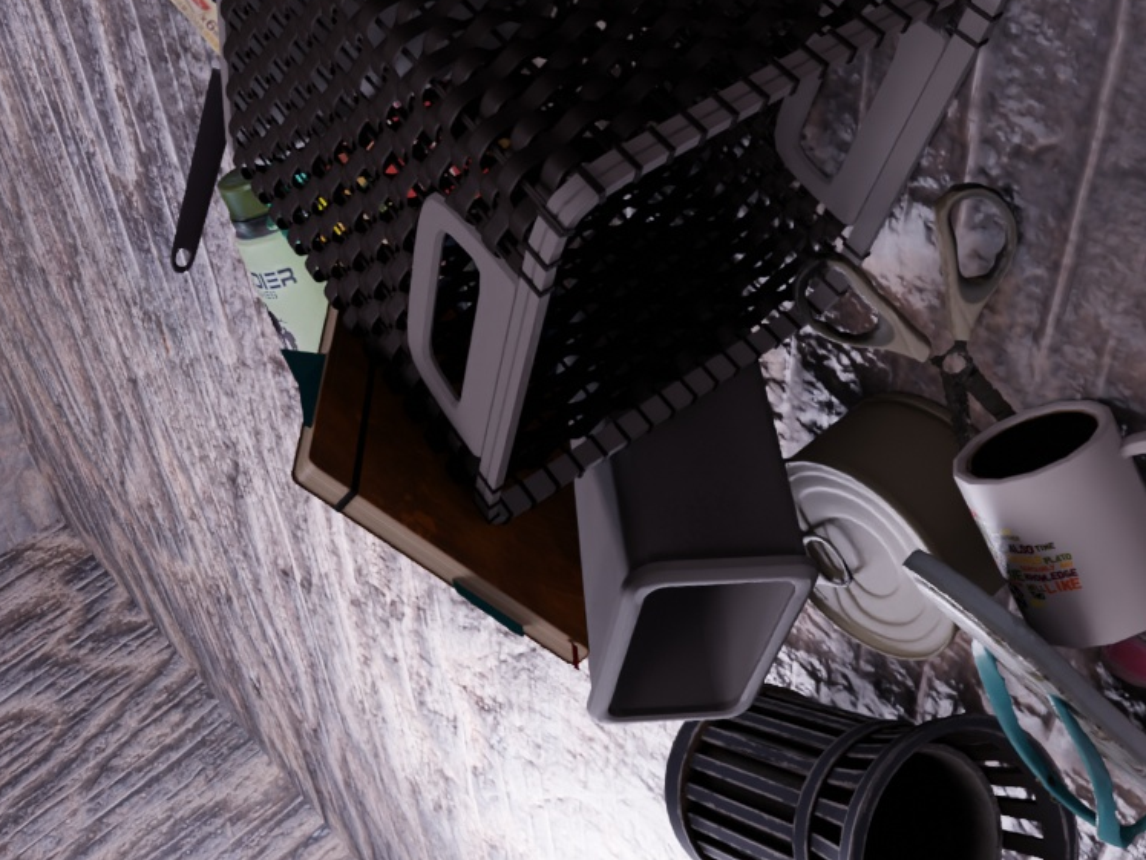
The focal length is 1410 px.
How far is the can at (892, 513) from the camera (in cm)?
76.2
